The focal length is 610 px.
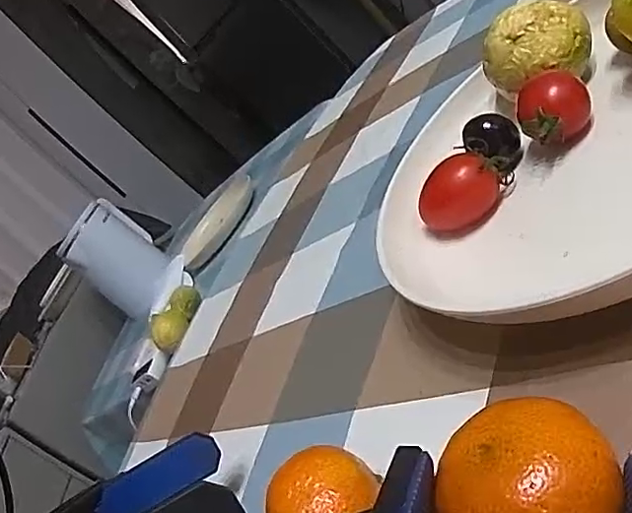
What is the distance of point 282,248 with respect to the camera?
1.461 ft

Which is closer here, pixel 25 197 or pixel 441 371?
pixel 441 371

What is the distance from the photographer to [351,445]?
0.743 ft

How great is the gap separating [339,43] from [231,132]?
864mm

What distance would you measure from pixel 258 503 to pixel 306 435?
1.52 inches

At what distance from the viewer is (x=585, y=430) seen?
11.3 centimetres

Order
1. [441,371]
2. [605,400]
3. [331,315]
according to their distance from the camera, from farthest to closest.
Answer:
[331,315] > [441,371] > [605,400]

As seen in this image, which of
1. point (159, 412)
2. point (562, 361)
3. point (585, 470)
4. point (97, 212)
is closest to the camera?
point (585, 470)

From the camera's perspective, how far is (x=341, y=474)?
156 mm

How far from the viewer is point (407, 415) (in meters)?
0.211

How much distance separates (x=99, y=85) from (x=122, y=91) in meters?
0.167

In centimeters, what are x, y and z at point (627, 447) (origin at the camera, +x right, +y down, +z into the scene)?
(7.6, 4.8, 13.1)

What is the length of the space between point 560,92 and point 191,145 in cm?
306.9

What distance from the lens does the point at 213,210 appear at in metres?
1.174

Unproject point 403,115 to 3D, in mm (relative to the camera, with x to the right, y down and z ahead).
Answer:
(61, -104, 440)

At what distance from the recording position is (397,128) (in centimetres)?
43.0

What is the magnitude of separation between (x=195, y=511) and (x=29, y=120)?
12.599 ft

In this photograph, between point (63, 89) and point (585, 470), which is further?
point (63, 89)

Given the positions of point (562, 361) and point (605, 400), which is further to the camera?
point (562, 361)

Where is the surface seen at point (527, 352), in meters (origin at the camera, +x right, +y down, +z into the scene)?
(0.067, 0.031, 0.183)

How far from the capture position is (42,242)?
3.562 meters

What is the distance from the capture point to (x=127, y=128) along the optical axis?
3244 millimetres

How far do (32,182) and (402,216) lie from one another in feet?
12.565
